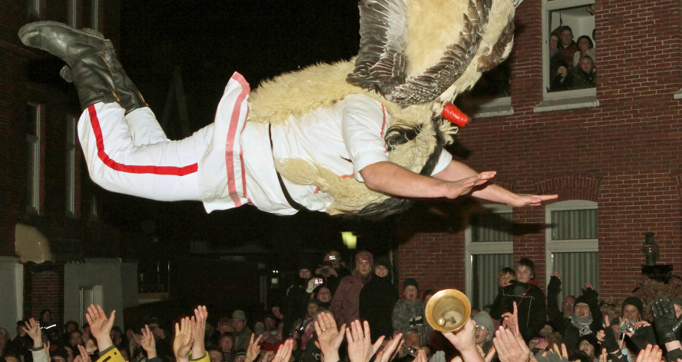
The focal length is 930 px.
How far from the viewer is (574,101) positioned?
37.9 ft

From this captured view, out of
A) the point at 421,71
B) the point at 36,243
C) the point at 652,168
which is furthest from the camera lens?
the point at 36,243

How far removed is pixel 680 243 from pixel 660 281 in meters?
0.75

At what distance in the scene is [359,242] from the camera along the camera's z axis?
19.1m

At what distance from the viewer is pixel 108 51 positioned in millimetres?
4925

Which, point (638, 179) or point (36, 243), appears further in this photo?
point (36, 243)

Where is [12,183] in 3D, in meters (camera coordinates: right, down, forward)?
(-4.90, 0.04, 14.24)

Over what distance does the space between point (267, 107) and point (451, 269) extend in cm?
825

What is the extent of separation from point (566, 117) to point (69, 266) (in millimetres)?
8600

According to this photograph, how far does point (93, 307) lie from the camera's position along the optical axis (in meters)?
5.03

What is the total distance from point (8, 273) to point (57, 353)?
4843mm

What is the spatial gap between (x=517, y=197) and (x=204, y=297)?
64.8 ft

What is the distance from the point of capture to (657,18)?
1095 centimetres

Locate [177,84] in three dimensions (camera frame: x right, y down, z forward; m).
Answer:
(-3.55, -2.10, 20.47)

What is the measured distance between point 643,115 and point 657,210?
114 centimetres

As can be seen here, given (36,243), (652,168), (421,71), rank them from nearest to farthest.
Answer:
(421,71) < (652,168) < (36,243)

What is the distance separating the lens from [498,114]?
12.1 m

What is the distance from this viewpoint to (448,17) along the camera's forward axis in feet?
13.5

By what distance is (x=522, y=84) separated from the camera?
39.2 ft

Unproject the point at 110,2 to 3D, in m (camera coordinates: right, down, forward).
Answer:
(-4.18, -3.23, 17.21)

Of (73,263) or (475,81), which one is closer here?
(475,81)

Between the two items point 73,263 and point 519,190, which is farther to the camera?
point 73,263

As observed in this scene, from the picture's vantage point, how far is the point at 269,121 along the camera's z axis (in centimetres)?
451
